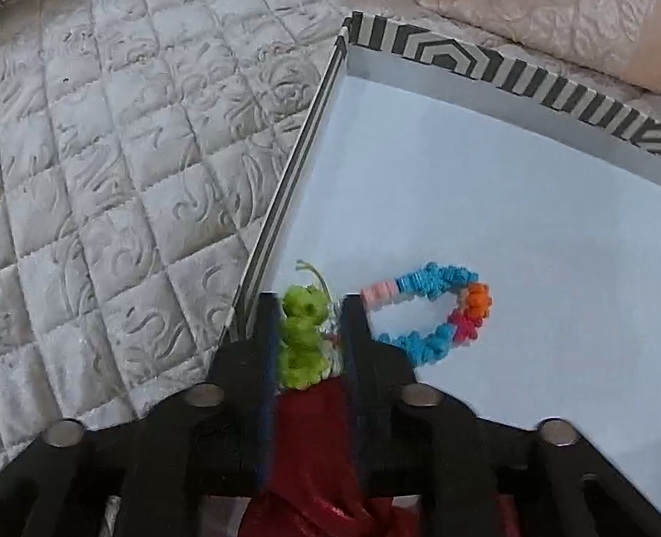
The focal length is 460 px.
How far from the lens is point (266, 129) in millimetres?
187

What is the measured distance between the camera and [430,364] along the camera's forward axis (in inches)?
6.21

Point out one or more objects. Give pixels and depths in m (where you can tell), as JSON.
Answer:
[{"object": "red bow", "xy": [319, 503], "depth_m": 0.122}, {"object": "quilted cover", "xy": [15, 199], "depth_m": 0.166}, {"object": "multicoloured bracelet", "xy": [430, 314]}]

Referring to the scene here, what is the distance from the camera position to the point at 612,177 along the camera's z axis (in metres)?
0.191

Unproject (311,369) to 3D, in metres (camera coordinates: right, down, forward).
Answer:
(-0.006, 0.032, 0.142)

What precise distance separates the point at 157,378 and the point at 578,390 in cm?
15.9

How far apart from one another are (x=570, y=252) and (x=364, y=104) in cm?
11.0

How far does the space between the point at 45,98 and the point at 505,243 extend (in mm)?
223

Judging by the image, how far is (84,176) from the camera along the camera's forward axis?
17.3cm

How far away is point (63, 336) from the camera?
0.500ft

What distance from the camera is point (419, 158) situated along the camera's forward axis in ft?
0.599

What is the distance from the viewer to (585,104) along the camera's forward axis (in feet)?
0.557

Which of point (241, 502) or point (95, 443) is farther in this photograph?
point (241, 502)

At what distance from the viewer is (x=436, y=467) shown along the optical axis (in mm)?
61

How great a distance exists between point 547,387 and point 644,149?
0.124 meters

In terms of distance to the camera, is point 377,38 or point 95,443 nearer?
point 95,443

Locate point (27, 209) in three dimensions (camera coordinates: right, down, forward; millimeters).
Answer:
(-131, -21, 165)
